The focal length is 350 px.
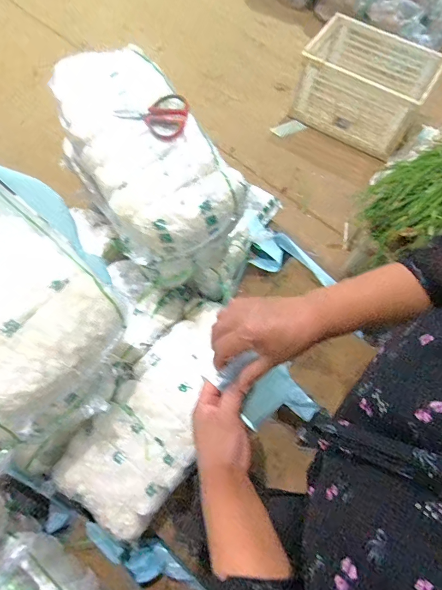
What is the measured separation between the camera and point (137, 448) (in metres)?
0.867

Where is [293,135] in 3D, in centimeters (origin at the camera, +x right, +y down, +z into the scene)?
(36.8, -81.5, 178.9)

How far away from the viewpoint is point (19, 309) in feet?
2.070

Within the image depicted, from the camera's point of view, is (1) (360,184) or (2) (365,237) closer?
(2) (365,237)

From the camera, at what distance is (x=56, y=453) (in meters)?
0.919

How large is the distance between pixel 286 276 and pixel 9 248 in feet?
2.899

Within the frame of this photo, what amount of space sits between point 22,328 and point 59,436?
357mm

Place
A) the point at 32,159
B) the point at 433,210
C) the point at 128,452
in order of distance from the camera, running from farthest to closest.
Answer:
1. the point at 32,159
2. the point at 433,210
3. the point at 128,452

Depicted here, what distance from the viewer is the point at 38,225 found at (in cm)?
71.9

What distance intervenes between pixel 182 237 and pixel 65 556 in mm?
842

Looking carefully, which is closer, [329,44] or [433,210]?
[433,210]

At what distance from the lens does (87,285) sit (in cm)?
68.5

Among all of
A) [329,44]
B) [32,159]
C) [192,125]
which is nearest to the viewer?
[192,125]

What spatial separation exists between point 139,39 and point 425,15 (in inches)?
66.11

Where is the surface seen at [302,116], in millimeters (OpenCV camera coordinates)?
(412, -904, 1774)

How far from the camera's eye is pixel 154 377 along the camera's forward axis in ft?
3.077

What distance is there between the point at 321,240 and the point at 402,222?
1.875 feet

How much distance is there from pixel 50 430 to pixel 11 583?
0.280m

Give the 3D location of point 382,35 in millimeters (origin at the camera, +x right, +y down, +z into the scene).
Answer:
(765, -1229, 1664)

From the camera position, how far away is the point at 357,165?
1.765 m

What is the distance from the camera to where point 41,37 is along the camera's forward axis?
75.03 inches

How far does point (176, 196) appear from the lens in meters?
0.781

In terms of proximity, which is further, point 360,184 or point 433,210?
point 360,184
